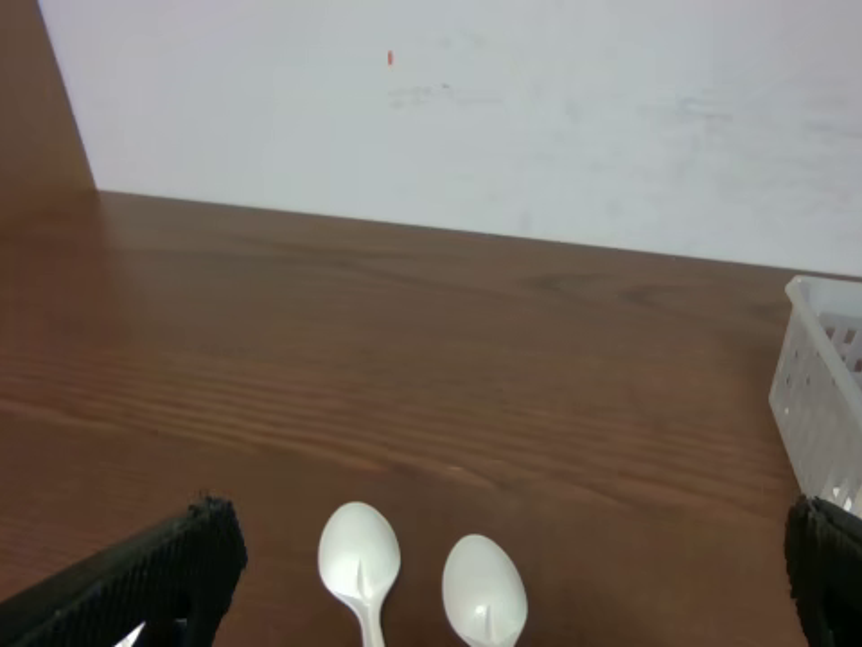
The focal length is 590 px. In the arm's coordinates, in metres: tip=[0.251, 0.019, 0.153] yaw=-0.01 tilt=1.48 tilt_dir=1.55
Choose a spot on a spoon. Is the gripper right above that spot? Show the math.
Spoon: pixel (356, 541)
Going straight down, the gripper lands: below the picture
Offset right in the picture: about -0.060 m
Offset up in the picture: about 0.126 m
Picture right, in the arm's axes = (cos(yaw), sin(yaw)) = (cos(-0.01), sin(-0.01)) = (1.000, -0.010)
Picture up, in the arm's axes = (-sin(yaw), cos(yaw)) = (0.010, 1.000)
Move = offset right * picture right + offset up * picture up = -0.060 * (1.000, -0.010) + 0.126 * (0.010, 1.000) = (-0.059, 0.127) m
New position = tip + move = (0.251, 0.019) + (-0.059, 0.127) = (0.192, 0.146) m
Length of the move = sqrt((-0.059)^2 + 0.127^2) = 0.140 m
Lined up (within 0.02 m)? 0.140 >= 0.02, so no
